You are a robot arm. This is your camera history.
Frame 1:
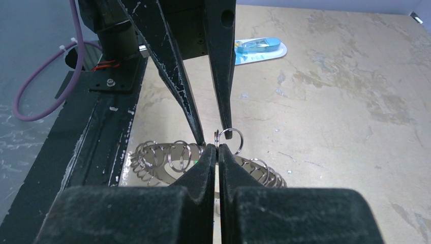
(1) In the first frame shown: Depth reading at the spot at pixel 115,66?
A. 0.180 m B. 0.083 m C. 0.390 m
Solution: C.
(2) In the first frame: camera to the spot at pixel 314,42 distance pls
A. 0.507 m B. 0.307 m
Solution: A.
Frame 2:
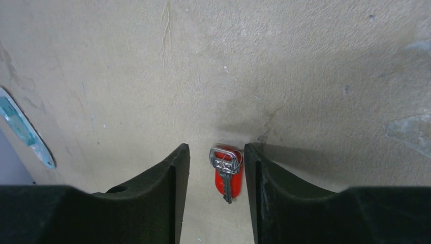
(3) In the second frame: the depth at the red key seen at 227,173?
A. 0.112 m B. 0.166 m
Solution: B.
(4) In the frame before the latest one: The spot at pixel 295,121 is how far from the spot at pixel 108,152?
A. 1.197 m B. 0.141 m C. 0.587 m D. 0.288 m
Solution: D.
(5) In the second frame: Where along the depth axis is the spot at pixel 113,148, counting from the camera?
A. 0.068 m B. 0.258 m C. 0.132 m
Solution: B.
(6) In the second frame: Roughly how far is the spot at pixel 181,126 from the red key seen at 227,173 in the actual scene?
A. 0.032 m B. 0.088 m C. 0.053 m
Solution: C.
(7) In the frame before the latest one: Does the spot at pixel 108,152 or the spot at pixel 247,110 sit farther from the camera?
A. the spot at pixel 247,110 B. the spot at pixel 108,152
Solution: A.
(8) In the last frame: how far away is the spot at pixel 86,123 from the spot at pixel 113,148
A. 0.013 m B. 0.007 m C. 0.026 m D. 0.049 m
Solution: D.
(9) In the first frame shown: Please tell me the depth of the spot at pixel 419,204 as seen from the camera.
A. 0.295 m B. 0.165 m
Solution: A.
